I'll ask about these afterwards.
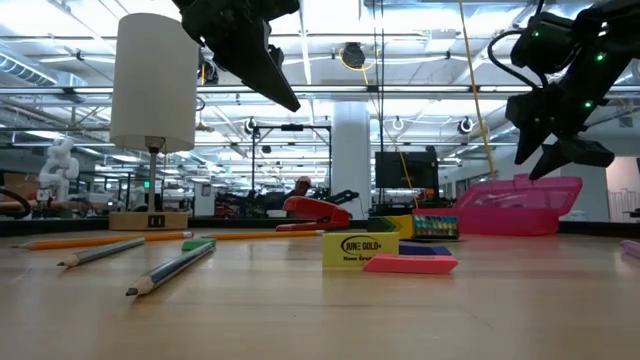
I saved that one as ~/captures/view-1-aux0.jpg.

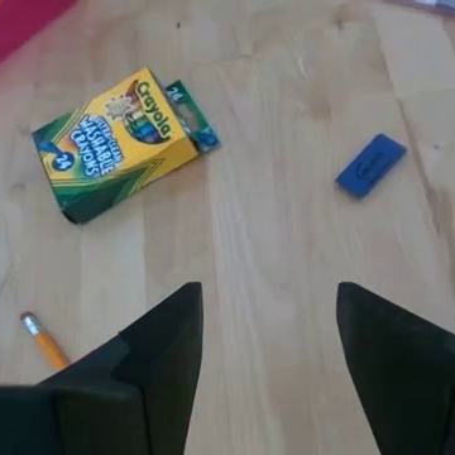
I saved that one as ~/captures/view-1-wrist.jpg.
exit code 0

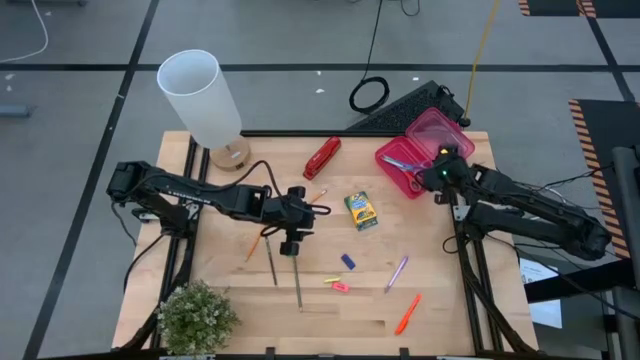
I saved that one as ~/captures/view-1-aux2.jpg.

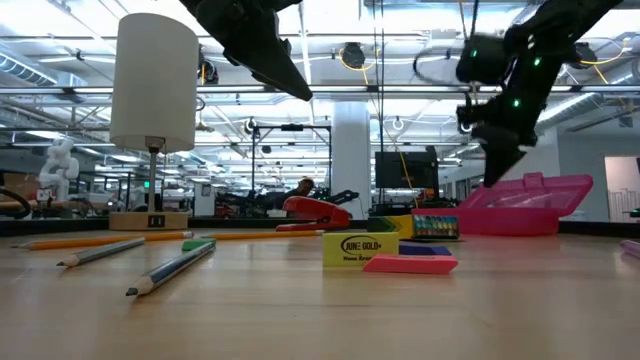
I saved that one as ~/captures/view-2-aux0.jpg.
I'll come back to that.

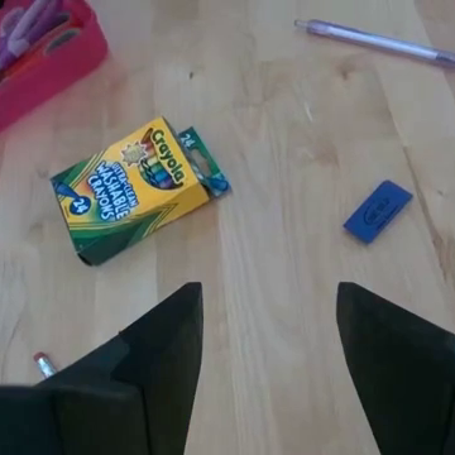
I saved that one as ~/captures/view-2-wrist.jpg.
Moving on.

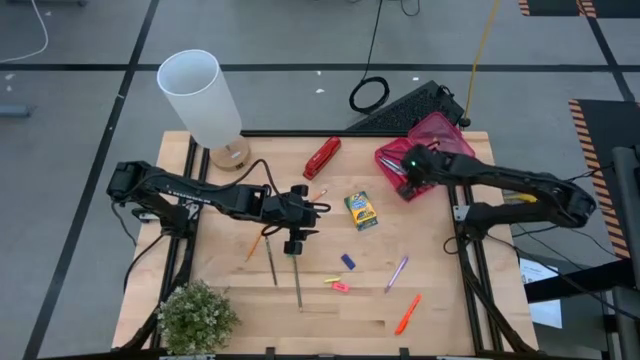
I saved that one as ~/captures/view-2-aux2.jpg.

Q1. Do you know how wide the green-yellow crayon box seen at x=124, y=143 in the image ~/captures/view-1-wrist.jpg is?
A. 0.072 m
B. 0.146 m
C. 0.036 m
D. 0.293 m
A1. A.

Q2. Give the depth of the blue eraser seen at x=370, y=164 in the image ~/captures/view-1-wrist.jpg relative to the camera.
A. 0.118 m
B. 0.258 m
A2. B.

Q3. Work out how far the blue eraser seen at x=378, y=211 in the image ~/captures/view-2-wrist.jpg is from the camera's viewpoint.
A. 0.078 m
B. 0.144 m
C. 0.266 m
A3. C.

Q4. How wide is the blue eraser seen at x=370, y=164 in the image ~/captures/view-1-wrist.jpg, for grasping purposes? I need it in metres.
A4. 0.022 m

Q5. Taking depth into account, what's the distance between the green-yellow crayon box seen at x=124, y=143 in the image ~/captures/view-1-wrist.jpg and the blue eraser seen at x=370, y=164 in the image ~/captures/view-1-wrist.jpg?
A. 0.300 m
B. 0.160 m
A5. B.

